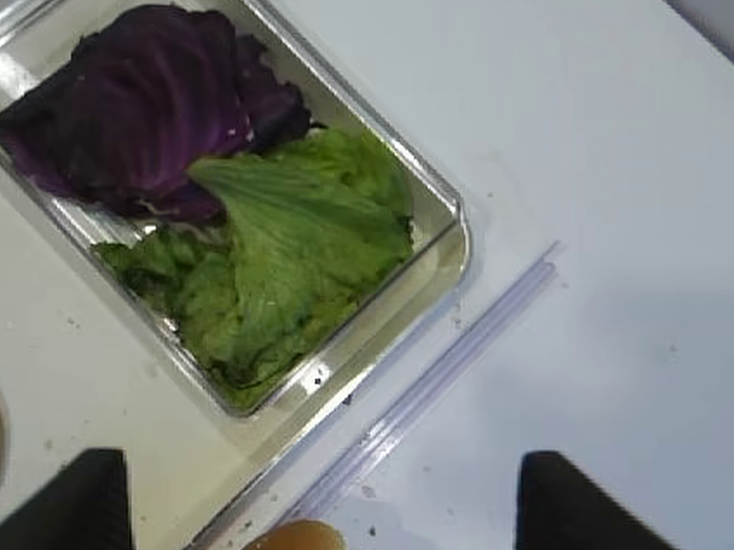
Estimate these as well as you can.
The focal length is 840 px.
depth at the surface at x=636, y=246 (centimetres) = 42.3
the surface at x=177, y=319-the surface at x=542, y=518 closer to camera = surface at x=542, y=518
Euclidean distance the surface at x=177, y=319 to the surface at x=426, y=365 (centimetres) = 11.7
